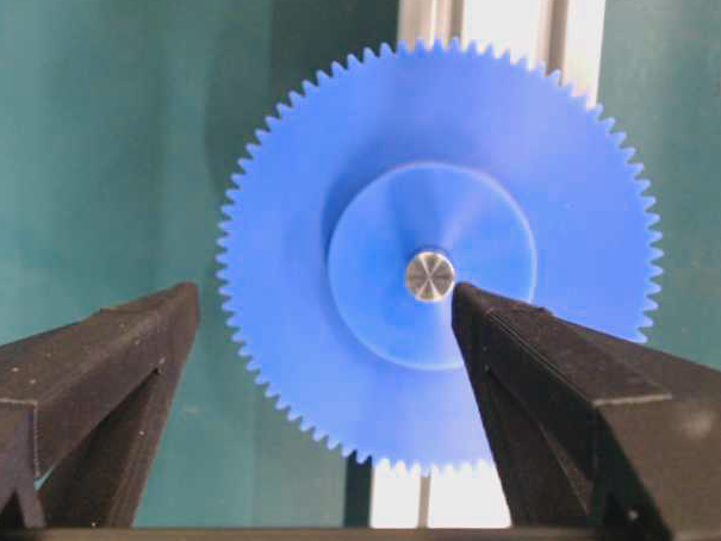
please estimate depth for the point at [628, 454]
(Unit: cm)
8.8 cm

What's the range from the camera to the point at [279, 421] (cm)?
23.7 cm

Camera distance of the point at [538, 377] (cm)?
11.3 cm

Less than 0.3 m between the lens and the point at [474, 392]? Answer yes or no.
yes

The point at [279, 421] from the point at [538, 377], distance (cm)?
13.8 cm

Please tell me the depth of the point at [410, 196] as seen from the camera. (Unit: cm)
16.2 cm

